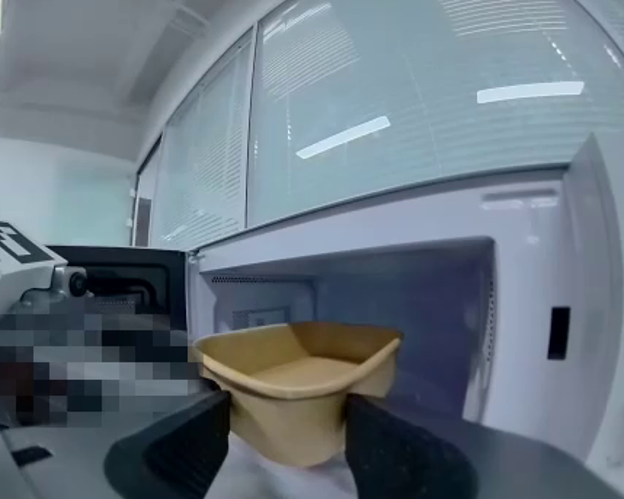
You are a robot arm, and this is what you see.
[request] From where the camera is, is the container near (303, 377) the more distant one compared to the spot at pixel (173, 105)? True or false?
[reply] false
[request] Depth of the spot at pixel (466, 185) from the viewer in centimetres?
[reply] about 10.2 centimeters
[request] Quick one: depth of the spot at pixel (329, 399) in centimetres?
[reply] about 7.7 centimeters
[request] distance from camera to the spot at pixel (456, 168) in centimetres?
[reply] about 37.9 centimeters
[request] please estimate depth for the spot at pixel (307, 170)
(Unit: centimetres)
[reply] about 57.6 centimeters
